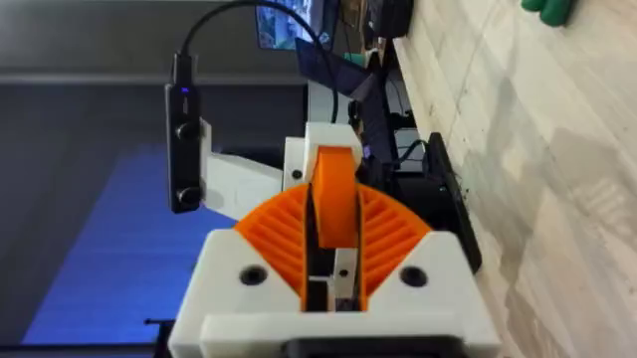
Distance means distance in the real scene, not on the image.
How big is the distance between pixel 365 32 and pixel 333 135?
1.27 m

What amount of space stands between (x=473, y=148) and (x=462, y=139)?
1.32 inches

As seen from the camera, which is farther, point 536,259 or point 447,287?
point 536,259

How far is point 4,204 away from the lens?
2.44 meters

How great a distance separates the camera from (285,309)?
103mm

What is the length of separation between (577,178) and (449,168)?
21.5 cm

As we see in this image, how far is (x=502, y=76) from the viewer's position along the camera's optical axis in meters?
0.33

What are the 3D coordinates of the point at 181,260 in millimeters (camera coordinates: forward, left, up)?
(2231, 865, -529)

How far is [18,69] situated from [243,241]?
393.4 centimetres

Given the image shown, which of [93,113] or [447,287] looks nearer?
[447,287]

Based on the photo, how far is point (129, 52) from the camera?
2.94 metres

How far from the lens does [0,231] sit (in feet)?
7.67

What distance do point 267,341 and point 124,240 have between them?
2.55m

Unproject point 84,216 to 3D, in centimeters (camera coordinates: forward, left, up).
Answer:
(238.8, 156.7, -27.9)

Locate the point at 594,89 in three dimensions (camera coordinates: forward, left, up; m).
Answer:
(0.221, -0.165, 0.051)

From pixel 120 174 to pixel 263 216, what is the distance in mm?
2800

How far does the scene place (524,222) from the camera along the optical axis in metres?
0.30

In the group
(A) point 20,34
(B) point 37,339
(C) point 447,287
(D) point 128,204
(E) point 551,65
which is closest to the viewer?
(C) point 447,287

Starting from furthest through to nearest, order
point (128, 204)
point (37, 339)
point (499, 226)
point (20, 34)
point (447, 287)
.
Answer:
point (20, 34)
point (128, 204)
point (37, 339)
point (499, 226)
point (447, 287)

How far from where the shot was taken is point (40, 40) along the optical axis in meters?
2.86

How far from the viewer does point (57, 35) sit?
2837 mm

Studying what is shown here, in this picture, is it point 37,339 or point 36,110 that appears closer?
point 37,339

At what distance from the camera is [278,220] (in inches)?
5.67
